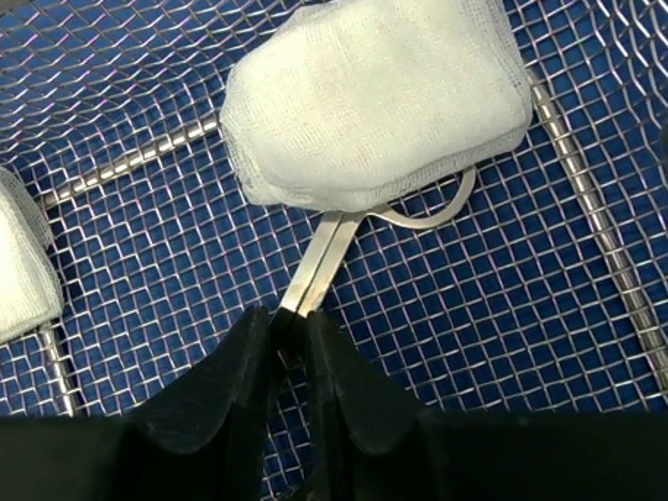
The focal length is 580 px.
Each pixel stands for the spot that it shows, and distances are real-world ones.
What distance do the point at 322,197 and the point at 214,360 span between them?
5.6cm

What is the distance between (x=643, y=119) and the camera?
0.460ft

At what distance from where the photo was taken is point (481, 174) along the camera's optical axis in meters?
0.150

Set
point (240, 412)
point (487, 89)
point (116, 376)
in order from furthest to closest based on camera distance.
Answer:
1. point (116, 376)
2. point (487, 89)
3. point (240, 412)

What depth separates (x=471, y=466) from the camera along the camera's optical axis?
0.105ft

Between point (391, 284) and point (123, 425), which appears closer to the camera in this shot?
point (123, 425)

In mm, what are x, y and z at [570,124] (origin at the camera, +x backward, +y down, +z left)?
(-146, -31, -59)

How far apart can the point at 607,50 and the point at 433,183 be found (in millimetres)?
51

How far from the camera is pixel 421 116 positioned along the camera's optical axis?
138 mm

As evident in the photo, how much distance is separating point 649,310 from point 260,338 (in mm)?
93

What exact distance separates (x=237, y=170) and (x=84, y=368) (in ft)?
0.247

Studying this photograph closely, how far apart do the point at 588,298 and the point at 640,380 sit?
0.022 metres

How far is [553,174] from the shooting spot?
0.147 m

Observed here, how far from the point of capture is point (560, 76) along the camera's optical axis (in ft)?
0.483

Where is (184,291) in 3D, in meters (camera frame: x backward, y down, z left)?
(-0.160, 0.012, 0.042)

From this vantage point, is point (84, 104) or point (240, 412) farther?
point (84, 104)

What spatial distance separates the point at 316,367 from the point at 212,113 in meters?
0.090

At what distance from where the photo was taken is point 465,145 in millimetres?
140

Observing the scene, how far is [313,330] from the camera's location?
0.125 metres

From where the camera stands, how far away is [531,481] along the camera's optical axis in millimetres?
32

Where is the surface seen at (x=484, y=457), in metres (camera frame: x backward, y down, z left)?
(-0.032, 0.011, -0.008)

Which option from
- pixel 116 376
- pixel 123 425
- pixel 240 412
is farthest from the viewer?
pixel 116 376

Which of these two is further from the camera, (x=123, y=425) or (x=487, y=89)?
(x=487, y=89)
